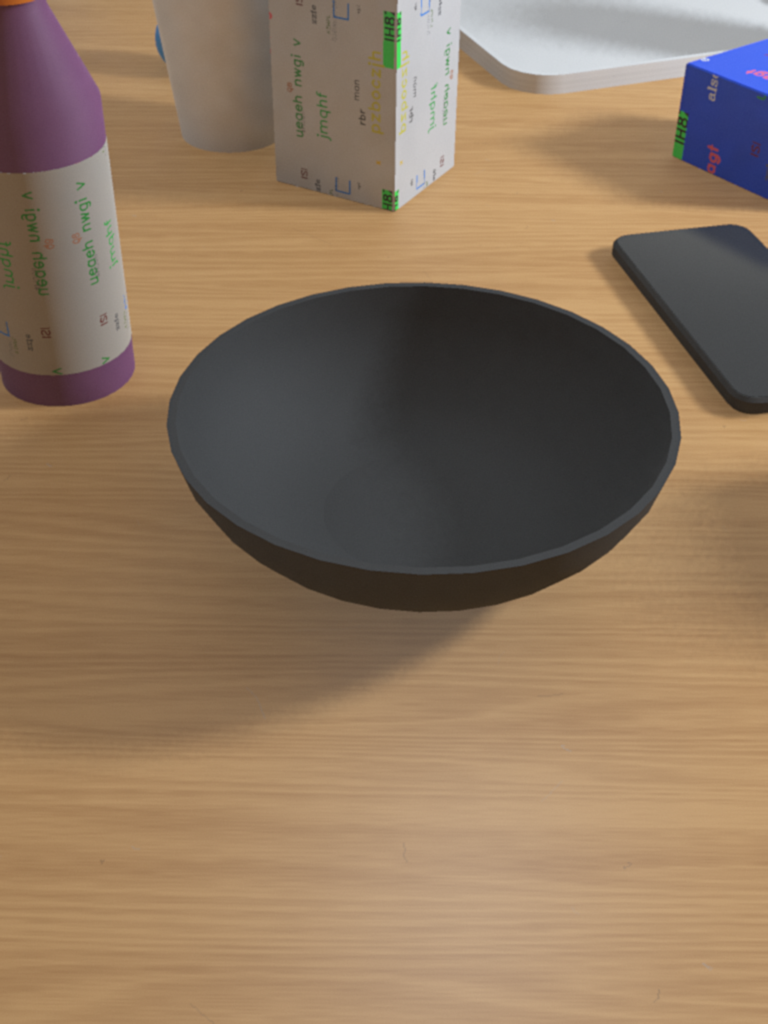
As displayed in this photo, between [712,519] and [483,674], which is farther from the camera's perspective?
[712,519]

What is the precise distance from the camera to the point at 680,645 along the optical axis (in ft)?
1.411

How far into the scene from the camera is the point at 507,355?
1.685 ft

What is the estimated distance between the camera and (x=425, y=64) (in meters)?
0.651

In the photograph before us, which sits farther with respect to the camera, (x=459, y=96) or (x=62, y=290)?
(x=459, y=96)

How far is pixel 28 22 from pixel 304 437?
17.4cm

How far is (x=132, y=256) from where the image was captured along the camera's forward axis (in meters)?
0.635

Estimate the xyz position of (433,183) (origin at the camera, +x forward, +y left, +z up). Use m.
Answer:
(0.701, -0.026, 0.174)

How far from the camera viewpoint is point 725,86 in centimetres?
68.3

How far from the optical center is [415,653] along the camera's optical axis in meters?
0.426

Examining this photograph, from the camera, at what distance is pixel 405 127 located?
0.654 metres

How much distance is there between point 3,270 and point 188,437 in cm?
11.1

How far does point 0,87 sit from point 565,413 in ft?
0.762

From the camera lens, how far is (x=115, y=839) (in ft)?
1.207

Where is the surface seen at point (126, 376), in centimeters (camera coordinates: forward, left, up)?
(54.7, 10.6, 5.6)

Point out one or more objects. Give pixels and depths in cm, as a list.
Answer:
- bowl [423, 442]: 50.9 cm

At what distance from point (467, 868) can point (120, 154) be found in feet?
1.633

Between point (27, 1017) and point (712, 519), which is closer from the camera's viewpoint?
point (27, 1017)
